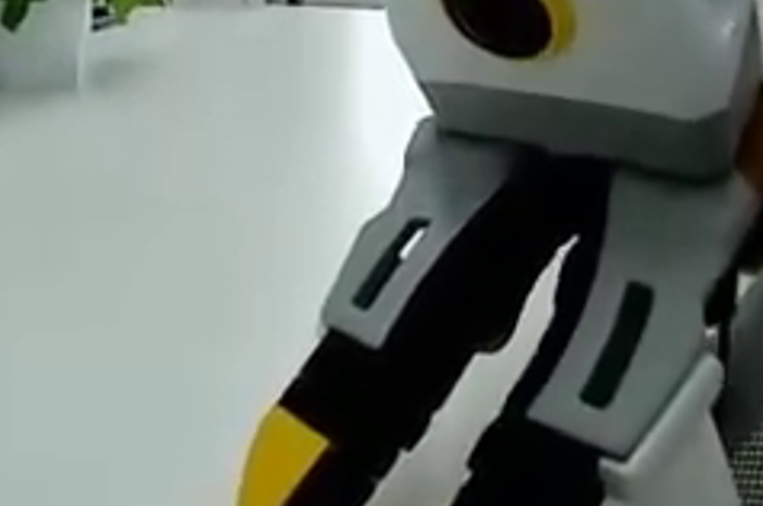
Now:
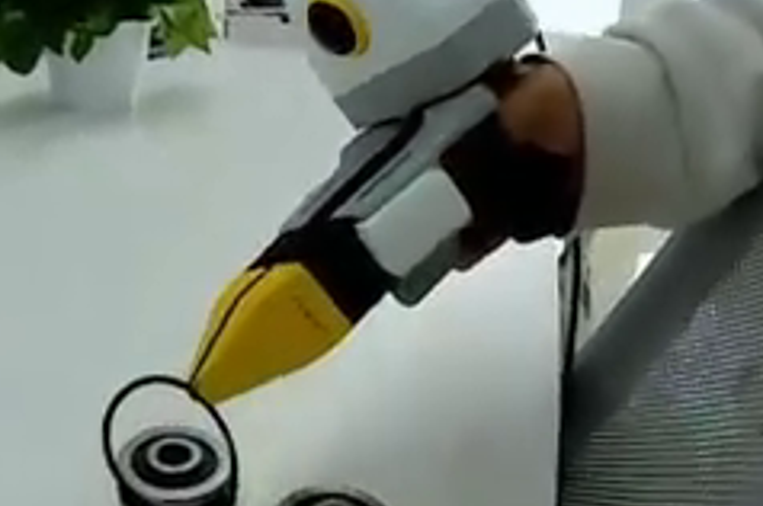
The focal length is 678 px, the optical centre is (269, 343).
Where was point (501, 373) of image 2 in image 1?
hidden
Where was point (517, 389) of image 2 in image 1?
hidden
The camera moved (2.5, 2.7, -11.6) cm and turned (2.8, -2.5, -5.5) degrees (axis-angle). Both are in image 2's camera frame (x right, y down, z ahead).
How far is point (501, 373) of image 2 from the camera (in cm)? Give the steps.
Match in image 1: hidden, so can't triangulate
Depth by eye ≈ 34.5 cm
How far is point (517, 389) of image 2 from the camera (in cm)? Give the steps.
Match in image 1: hidden, so can't triangulate
Depth by eye ≈ 33.2 cm
